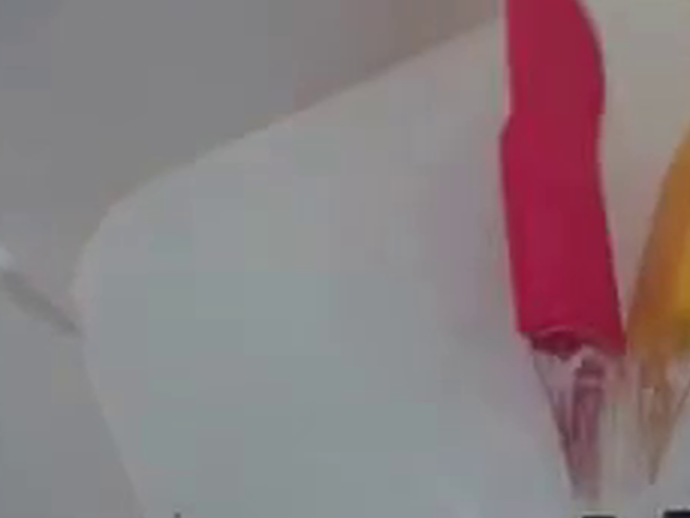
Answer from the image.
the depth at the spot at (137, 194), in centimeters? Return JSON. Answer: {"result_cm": 17.4}
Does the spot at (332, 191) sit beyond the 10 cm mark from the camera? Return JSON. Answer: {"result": true}
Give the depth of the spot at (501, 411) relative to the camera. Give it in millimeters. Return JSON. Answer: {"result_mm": 142}
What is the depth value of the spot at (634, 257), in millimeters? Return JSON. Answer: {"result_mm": 145}
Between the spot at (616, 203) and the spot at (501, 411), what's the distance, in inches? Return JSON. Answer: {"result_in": 1.5}
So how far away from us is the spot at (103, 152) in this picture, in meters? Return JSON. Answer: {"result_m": 0.168}
